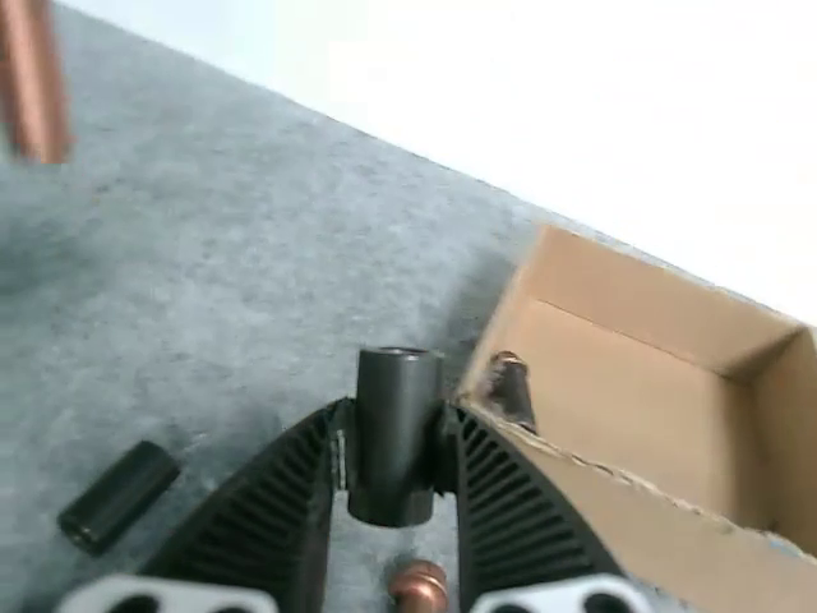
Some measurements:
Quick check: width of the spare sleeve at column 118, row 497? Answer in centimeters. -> Approximately 1.9 centimeters.
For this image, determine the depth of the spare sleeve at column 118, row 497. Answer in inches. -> I'd say 7.4 inches.
